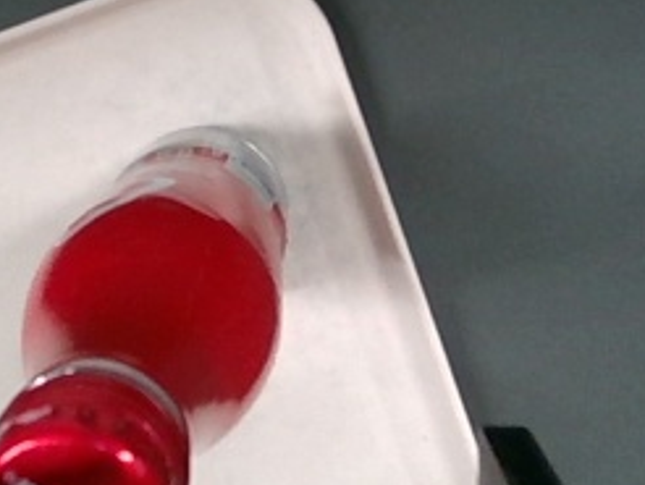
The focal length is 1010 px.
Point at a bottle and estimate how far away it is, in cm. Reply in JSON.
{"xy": [153, 302], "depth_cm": 18.1}
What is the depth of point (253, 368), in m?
0.20
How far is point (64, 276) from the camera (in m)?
0.19
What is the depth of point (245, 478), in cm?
31.4
